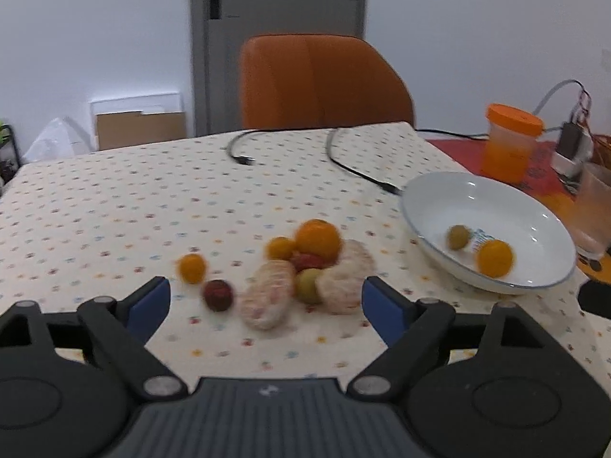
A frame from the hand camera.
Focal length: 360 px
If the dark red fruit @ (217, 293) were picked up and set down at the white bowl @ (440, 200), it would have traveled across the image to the right.
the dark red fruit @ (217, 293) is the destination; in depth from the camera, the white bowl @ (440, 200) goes closer
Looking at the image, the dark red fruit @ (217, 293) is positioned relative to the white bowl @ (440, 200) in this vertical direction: down.
